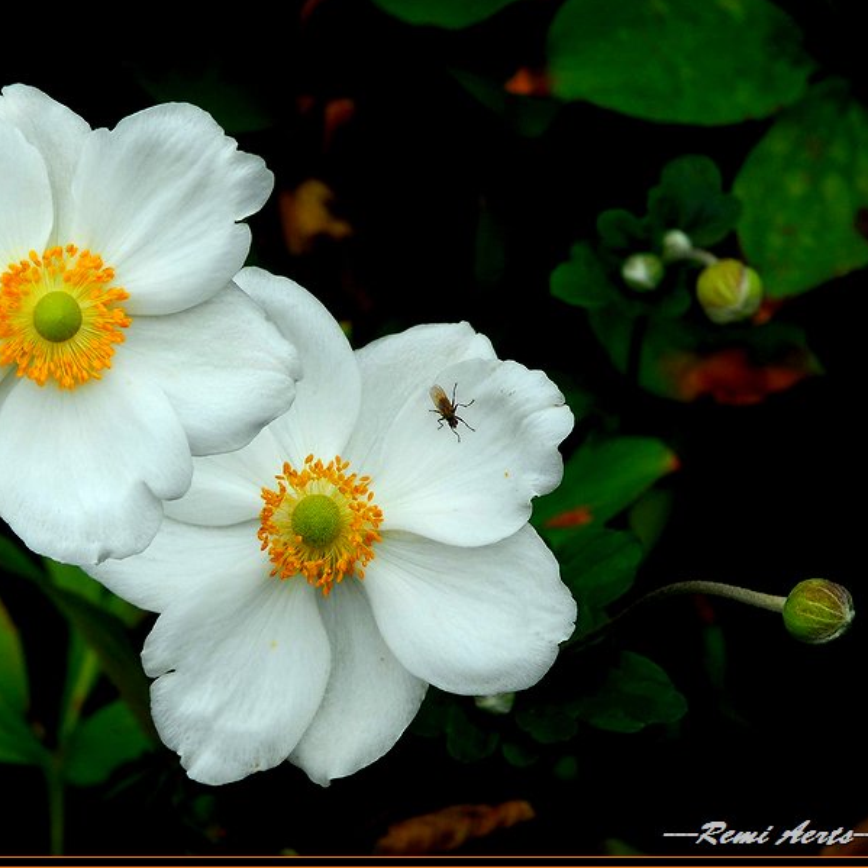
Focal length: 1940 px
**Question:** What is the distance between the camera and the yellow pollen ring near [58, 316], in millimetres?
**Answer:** 272 mm.

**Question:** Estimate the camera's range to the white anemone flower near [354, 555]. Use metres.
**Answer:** About 0.290 m.

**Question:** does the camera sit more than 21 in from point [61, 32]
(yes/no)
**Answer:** no

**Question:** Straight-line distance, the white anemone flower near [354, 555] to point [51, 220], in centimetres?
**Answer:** Close to 6.7 cm.

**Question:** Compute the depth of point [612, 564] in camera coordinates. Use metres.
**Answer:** 0.309 m from the camera.

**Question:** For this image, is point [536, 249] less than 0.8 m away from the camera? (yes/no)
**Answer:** yes

